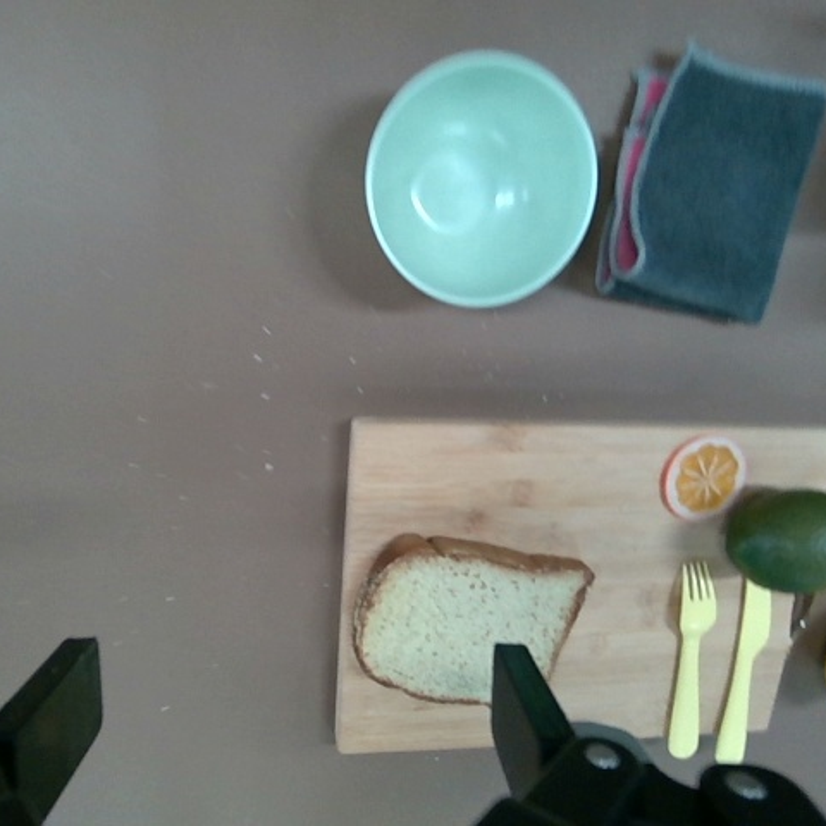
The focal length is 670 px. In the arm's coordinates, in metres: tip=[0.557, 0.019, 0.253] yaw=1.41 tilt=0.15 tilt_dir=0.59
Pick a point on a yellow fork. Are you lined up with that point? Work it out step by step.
Yellow fork: at (687, 654)
Spot straight below the gripper: (282, 422)
Offset right in the picture ≈ 0.278 m
Offset up in the picture ≈ -0.175 m
Picture right, in the arm's axes = (cos(yaw), sin(yaw)) = (cos(1.41), sin(1.41)) = (0.160, 0.987)
Picture up, in the arm's axes = (-sin(yaw), cos(yaw)) = (-0.987, 0.160)
Move = offset right · picture right + offset up · picture up = 0.278 · (0.160, 0.987) + (-0.175) · (-0.987, 0.160) = (0.217, 0.246) m
Goal = tip + move = (0.557, 0.019) + (0.217, 0.246) = (0.774, 0.265) m
Distance to move = √(0.217² + 0.246²) = 0.328 m
Lined up (within 0.02 m)? 0.328 ≥ 0.02, so no
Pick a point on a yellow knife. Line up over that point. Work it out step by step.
Yellow knife: at (742, 661)
Spot straight below the gripper: (282, 422)
Offset right in the picture ≈ 0.322 m
Offset up in the picture ≈ -0.185 m
Picture right, in the arm's axes = (cos(yaw), sin(yaw)) = (cos(1.41), sin(1.41)) = (0.160, 0.987)
Picture up, in the arm's axes = (-sin(yaw), cos(yaw)) = (-0.987, 0.160)
Move = offset right · picture right + offset up · picture up = 0.322 · (0.160, 0.987) + (-0.185) · (-0.987, 0.160) = (0.234, 0.288) m
Goal = tip + move = (0.557, 0.019) + (0.234, 0.288) = (0.791, 0.307) m
Distance to move = √(0.234² + 0.288²) = 0.371 m
Lined up before moving (within 0.02 m)? 0.371 ≥ 0.02, so no
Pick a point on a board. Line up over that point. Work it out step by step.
Board: at (532, 499)
Spot straight below the gripper: (282, 422)
Offset right in the picture ≈ 0.157 m
Offset up in the picture ≈ -0.054 m
Picture right, in the arm's axes = (cos(yaw), sin(yaw)) = (cos(1.41), sin(1.41)) = (0.160, 0.987)
Picture up, in the arm's axes = (-sin(yaw), cos(yaw)) = (-0.987, 0.160)
Move = offset right · picture right + offset up · picture up = 0.157 · (0.160, 0.987) + (-0.054) · (-0.987, 0.160) = (0.078, 0.146) m
Goal = tip + move = (0.557, 0.019) + (0.078, 0.146) = (0.635, 0.165) m
Distance to move = √(0.078² + 0.146²) = 0.166 m
Lined up before moving (within 0.02 m)? 0.166 ≥ 0.02, so no
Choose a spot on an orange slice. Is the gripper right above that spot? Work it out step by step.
Orange slice: at (702, 477)
Spot straight below the gripper: (282, 422)
Offset right in the picture ≈ 0.269 m
Offset up in the picture ≈ -0.041 m
Picture right, in the arm's axes = (cos(yaw), sin(yaw)) = (cos(1.41), sin(1.41)) = (0.160, 0.987)
Picture up, in the arm's axes = (-sin(yaw), cos(yaw)) = (-0.987, 0.160)
Move = offset right · picture right + offset up · picture up = 0.269 · (0.160, 0.987) + (-0.041) · (-0.987, 0.160) = (0.084, 0.259) m
Goal = tip + move = (0.557, 0.019) + (0.084, 0.259) = (0.641, 0.278) m
Distance to move = √(0.084² + 0.259²) = 0.272 m
Lined up (within 0.02 m)? 0.272 ≥ 0.02, so no
